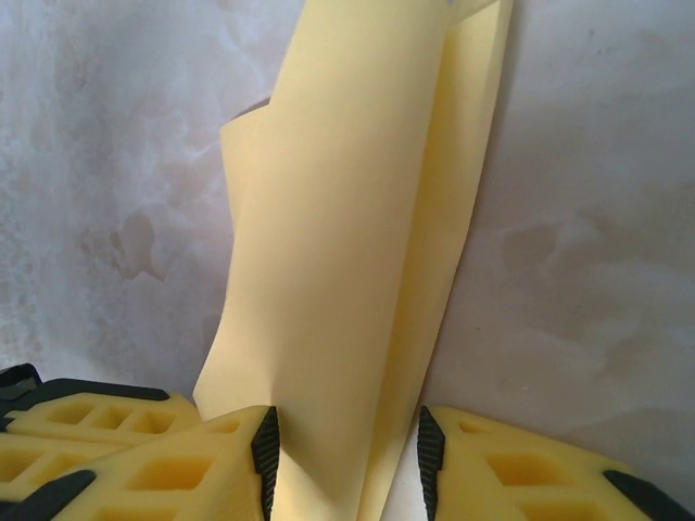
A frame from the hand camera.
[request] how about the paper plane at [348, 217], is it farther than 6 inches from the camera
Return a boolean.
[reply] False
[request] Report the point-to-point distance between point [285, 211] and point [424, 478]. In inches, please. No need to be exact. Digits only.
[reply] 3
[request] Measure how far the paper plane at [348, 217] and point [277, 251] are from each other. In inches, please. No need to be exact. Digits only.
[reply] 1
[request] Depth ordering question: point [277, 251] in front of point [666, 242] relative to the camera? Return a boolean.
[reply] False
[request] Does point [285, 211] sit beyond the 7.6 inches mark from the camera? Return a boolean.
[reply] False
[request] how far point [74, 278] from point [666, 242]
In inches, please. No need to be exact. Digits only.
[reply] 10
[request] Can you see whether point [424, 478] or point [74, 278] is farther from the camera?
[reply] point [74, 278]
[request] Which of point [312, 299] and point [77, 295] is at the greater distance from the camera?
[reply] point [77, 295]
